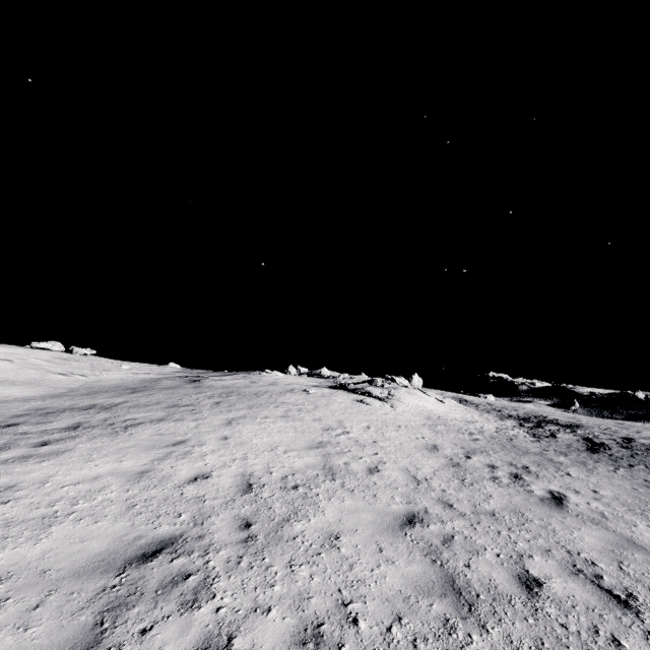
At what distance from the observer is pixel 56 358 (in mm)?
18203

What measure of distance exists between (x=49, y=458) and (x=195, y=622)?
5.72 m

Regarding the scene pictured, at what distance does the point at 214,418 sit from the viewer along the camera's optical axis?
35.7 ft

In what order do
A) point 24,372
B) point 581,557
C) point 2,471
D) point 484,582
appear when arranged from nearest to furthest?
point 484,582
point 581,557
point 2,471
point 24,372

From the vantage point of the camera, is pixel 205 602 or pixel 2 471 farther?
pixel 2 471

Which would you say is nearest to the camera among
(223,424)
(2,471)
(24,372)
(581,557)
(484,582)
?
(484,582)

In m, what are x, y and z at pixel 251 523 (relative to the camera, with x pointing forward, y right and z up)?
(5.27, -1.19, -3.22)

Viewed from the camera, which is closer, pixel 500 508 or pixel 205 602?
pixel 205 602

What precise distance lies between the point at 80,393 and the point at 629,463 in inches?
824

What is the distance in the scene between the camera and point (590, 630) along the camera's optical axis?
365 centimetres

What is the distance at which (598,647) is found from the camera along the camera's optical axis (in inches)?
135

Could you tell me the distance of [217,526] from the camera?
511cm

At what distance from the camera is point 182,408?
11.8 meters

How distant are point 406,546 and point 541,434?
52.7 ft

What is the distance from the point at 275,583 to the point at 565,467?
1051cm

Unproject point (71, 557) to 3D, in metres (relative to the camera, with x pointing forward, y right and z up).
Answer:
(4.12, -3.21, -2.94)

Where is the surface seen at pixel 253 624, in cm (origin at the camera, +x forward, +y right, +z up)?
(335, -74, -308)

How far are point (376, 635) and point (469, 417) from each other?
700 inches

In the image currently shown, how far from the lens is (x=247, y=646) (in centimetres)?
309

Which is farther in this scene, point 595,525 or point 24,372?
point 24,372

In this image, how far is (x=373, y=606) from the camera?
12.2 feet

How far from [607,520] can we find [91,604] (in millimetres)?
8868

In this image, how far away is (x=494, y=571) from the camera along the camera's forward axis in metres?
4.60
